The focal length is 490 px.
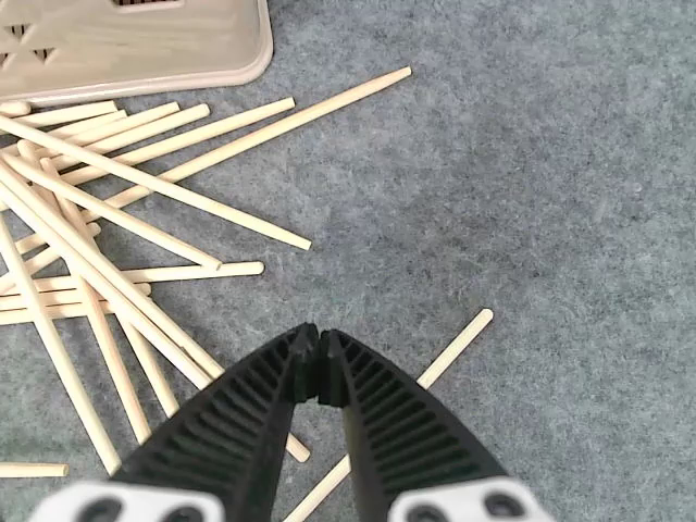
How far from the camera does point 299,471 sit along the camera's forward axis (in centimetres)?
20.6

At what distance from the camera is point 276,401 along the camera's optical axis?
10.1 centimetres

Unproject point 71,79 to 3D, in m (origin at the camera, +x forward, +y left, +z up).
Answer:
(0.202, 0.118, 0.075)

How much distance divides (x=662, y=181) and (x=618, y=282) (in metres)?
0.054

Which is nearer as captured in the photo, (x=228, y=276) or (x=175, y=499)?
(x=175, y=499)

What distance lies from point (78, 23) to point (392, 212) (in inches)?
5.38

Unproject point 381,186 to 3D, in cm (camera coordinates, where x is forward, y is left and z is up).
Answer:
(22.3, -1.0, 3.4)

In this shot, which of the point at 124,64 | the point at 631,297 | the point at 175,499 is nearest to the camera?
the point at 175,499

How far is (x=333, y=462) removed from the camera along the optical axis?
0.207 meters

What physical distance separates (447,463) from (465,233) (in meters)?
0.150

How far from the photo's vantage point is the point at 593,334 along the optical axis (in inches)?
8.77

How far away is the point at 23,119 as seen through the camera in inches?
8.17

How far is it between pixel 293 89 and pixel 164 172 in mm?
68

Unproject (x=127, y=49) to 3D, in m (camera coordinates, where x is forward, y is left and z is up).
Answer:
(0.188, 0.088, 0.081)

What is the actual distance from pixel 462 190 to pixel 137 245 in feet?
0.478

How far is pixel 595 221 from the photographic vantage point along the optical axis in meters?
0.229

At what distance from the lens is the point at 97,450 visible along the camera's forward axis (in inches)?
7.88

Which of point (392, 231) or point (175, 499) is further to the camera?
point (392, 231)

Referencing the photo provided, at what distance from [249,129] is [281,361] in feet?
0.447

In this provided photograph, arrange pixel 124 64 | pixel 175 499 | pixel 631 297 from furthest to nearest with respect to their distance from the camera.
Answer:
pixel 631 297
pixel 124 64
pixel 175 499

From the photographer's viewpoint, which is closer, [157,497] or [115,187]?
[157,497]

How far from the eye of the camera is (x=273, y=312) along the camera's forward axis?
0.697ft

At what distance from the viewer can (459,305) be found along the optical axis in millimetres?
219
